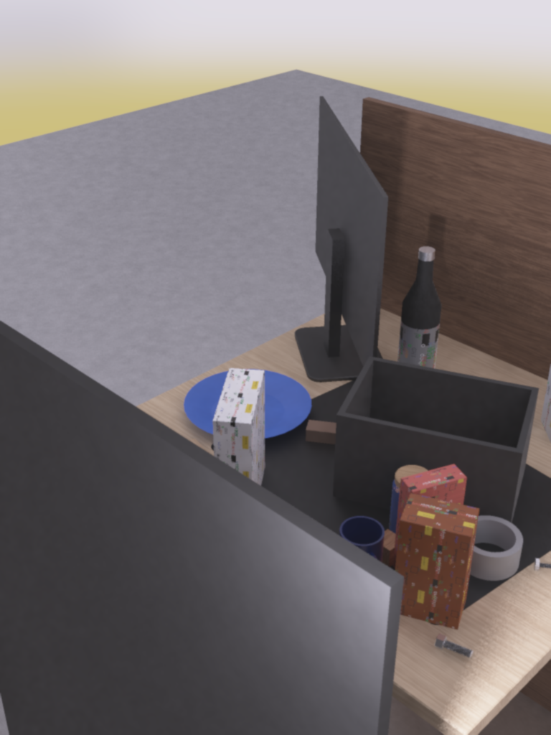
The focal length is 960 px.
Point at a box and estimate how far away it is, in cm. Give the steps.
Position in the image: (435, 558)
Opposite edges: (396, 556), (470, 566)
Apparent size = √((470 - 396)² + (566 - 556)²) = 75 px
Physical size ≈ 10.4 cm
Depth = focal length × physical size / apparent size = 960 × 10.4 / 75 = 133.1 cm
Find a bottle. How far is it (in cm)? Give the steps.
Position in the image: (420, 316)
Opposite edges: (402, 304), (440, 308)
Apparent size = √((440 - 402)² + (308 - 304)²) = 38 px
Physical size ≈ 7.2 cm
Depth = focal length × physical size / apparent size = 960 × 7.2 / 38 = 181.9 cm
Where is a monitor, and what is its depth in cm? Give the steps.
Position in the image: (347, 258)
Opposite edges: (337, 380), (345, 131)
Apparent size = √((345 - 337)² + (380 - 131)²) = 249 px
Physical size ≈ 49.7 cm
Depth = focal length × physical size / apparent size = 960 × 49.7 / 249 = 191.6 cm
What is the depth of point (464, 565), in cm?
133.2
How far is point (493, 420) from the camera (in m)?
1.69
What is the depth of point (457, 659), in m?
1.35
